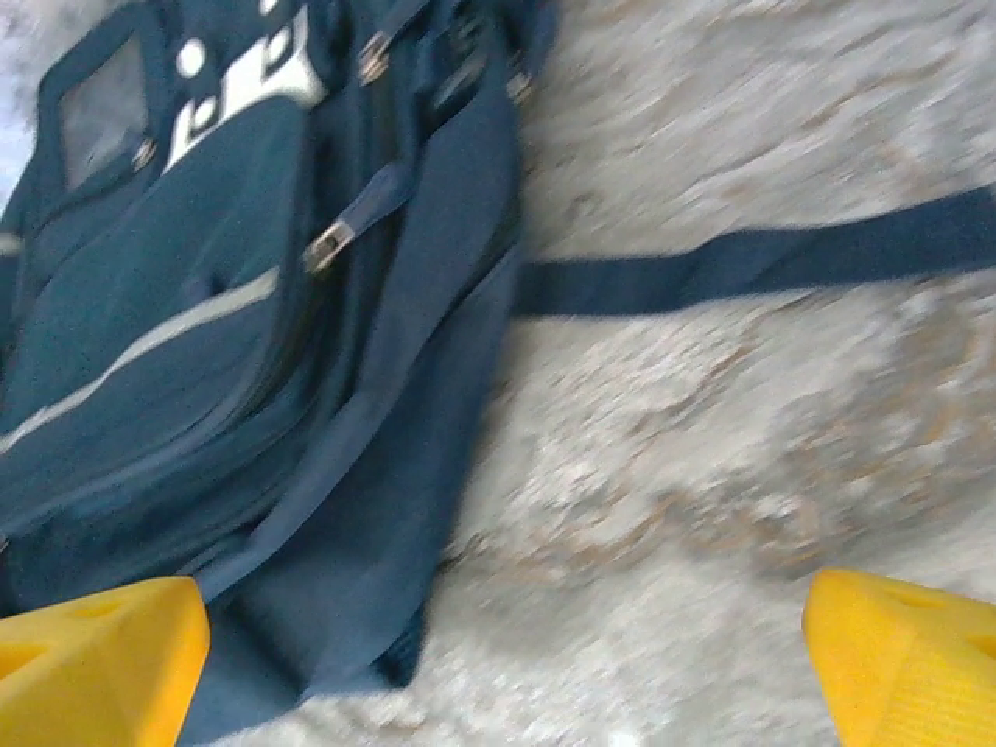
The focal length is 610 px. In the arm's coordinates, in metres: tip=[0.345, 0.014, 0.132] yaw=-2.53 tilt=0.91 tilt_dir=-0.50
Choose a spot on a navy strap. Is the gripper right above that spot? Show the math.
Navy strap: pixel (942, 237)
Where the gripper would land: (692, 594)
Gap right in the image ≈ 0.086 m
Gap up in the image ≈ 0.097 m
Image right, in the arm's axes = (cos(yaw), sin(yaw)) = (cos(-2.53), sin(-2.53)) = (-0.819, -0.574)
Image up, in the arm's axes = (-sin(yaw), cos(yaw)) = (0.574, -0.819)
Move = gap right × image right + gap up × image up = 0.086 × (-0.819, -0.574) + 0.097 × (0.574, -0.819) = (-0.015, -0.129) m
Target = tip + move = (0.345, 0.014) + (-0.015, -0.129) = (0.330, -0.115) m
Distance to move = √((-0.015)² + (-0.129)²) = 0.130 m
Lined up (within 0.02 m)? 0.130 ≥ 0.02, so no
